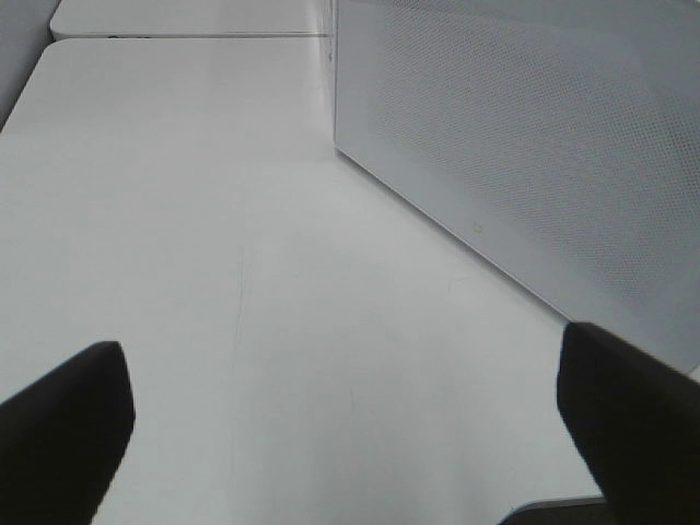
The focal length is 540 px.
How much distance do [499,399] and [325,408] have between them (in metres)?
0.12

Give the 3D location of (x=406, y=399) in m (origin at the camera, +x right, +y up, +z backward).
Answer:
(0.040, -0.110, -0.371)

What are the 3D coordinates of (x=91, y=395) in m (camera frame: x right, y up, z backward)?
(-0.049, -0.030, -0.103)

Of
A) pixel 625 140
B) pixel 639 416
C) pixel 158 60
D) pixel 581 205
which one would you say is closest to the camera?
pixel 639 416

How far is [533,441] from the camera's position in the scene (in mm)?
355

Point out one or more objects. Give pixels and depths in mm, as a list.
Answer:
- white perforated microwave panel (525, 143): 348 mm

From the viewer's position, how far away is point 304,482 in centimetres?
33.4

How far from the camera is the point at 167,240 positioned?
18.08 inches

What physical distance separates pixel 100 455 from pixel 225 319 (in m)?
0.31

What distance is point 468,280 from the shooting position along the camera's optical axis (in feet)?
1.44

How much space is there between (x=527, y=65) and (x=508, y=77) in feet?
0.05

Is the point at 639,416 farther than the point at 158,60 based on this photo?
No

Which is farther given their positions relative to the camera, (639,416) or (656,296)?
(656,296)

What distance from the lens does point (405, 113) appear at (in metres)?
0.42

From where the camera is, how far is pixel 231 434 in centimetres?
35.3

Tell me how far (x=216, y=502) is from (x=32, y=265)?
0.25 meters

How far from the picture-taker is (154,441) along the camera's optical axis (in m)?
0.35

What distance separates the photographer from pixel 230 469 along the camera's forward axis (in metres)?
0.34
